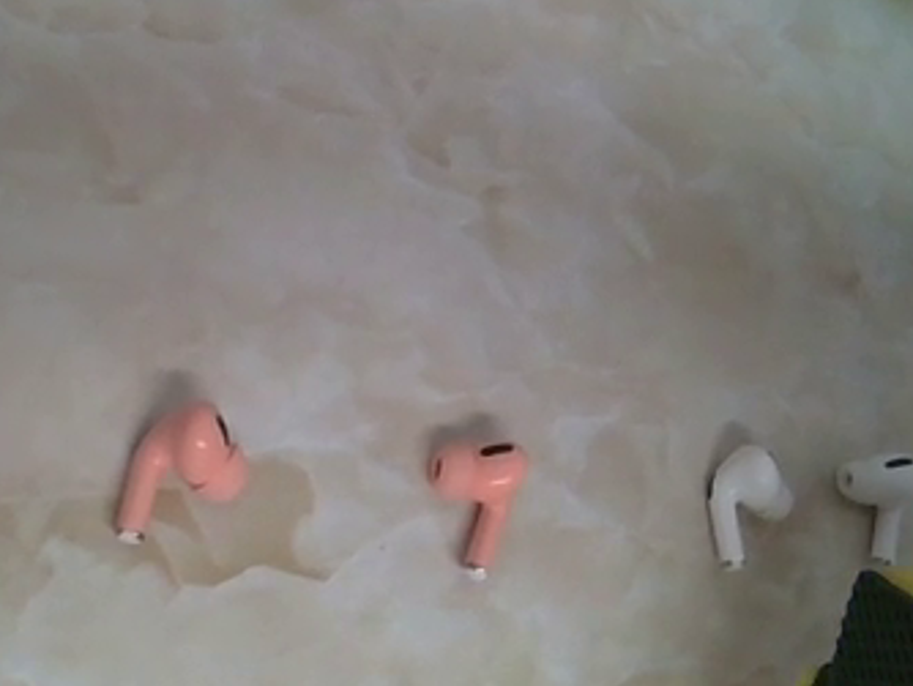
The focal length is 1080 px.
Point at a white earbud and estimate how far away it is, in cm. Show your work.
Pixel: (747, 482)
Edge pixels: (714, 535), (774, 465)
Apparent size = sqrt((774 - 714)**2 + (535 - 465)**2) = 92 px
Physical size ~ 2.5 cm
Distance = focal length * physical size / apparent size = 1080 * 2.5 / 92 = 29.3 cm
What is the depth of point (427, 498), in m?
0.257
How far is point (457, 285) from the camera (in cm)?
27.8
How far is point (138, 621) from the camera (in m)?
0.221
